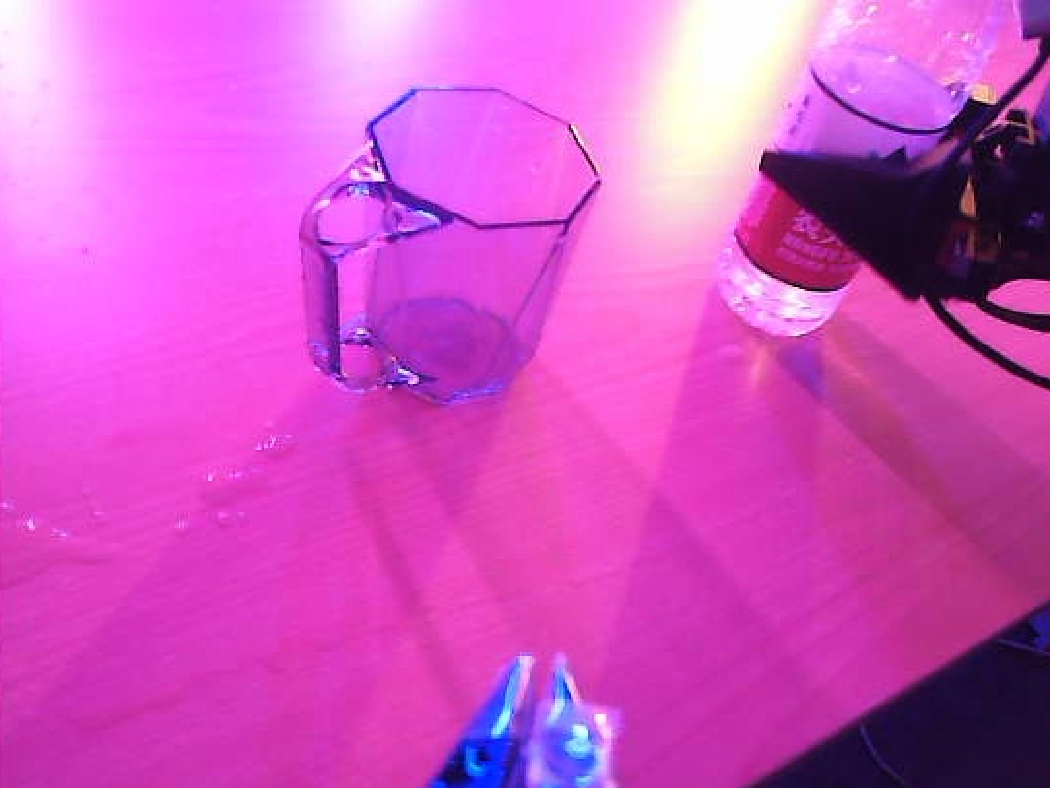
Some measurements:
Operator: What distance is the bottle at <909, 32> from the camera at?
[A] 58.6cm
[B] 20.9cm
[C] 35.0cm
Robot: [C]
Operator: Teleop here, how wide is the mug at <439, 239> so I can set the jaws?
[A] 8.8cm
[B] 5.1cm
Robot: [A]
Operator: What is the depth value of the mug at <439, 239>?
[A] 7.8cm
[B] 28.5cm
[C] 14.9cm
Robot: [B]
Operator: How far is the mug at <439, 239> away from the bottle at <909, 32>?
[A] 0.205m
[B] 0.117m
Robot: [A]
